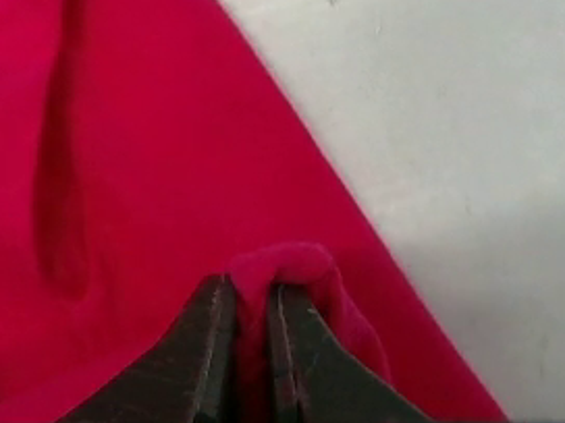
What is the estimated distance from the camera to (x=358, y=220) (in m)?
0.186

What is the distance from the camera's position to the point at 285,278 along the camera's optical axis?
0.141 m

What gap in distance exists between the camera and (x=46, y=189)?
0.626 feet

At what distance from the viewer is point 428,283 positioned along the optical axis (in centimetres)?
18.9

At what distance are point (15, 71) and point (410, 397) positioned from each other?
0.386 ft

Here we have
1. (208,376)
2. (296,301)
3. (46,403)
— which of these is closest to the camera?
(208,376)

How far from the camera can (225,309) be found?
0.125 m

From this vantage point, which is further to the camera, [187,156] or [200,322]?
[187,156]

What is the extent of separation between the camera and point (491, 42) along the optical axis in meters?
0.194

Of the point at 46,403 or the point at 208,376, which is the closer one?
the point at 208,376

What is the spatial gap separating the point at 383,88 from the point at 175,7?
0.055m

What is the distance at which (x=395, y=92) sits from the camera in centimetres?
19.5

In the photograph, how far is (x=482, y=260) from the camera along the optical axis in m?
0.188

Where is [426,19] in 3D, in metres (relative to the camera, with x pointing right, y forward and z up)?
(0.035, 0.196, 0.046)

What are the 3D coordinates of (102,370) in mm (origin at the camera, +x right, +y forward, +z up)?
(-40, 182, -35)

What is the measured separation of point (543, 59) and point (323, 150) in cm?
5.6

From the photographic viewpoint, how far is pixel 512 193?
0.189 metres

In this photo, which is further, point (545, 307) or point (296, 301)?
point (545, 307)

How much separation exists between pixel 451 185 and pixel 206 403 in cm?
11.5

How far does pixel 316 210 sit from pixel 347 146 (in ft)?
0.062

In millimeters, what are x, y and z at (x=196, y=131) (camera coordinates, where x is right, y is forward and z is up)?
(-20, 193, 19)

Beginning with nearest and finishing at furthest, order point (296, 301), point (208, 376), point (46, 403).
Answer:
point (208, 376) < point (296, 301) < point (46, 403)
